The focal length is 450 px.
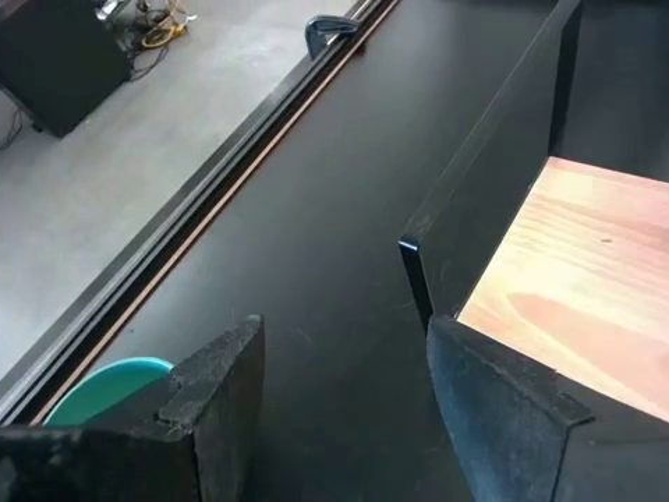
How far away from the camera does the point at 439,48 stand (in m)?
0.58

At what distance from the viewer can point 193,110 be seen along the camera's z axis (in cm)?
225.1

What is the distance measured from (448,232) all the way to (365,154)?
28.1 cm

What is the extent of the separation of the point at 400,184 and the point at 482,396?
406 mm

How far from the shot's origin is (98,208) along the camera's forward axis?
6.619ft

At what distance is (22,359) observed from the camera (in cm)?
163.8

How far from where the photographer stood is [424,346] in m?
0.37

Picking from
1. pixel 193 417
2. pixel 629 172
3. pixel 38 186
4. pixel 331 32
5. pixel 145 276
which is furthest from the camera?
pixel 38 186

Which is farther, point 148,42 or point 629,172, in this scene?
point 148,42

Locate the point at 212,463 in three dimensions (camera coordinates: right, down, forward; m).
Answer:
(-0.018, 0.032, 0.066)

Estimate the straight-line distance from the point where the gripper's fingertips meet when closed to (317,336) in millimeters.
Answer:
298

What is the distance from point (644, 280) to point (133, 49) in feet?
10.43

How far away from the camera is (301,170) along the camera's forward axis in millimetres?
525

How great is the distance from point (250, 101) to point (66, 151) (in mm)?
1077

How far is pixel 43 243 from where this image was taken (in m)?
1.98

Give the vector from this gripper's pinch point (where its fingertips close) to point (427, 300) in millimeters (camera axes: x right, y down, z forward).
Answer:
(48, 7, 145)

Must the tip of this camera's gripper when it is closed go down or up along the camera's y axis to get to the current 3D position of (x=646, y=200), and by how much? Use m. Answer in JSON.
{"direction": "up", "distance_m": 0.057}

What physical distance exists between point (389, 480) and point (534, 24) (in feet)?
1.77

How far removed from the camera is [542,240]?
1.133 feet

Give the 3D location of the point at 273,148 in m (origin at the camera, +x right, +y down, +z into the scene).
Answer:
(-0.076, -0.127, 0.561)

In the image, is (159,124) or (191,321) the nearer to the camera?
(191,321)

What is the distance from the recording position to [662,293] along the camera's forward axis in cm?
30.2

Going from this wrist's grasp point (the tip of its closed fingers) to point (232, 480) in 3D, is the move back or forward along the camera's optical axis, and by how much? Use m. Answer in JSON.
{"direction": "back", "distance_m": 0.033}

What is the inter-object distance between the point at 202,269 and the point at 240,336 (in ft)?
1.34

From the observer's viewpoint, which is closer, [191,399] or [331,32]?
[191,399]

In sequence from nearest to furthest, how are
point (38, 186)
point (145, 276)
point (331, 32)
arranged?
point (145, 276), point (331, 32), point (38, 186)

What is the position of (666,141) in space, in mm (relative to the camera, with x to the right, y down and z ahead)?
(295, -97, 419)
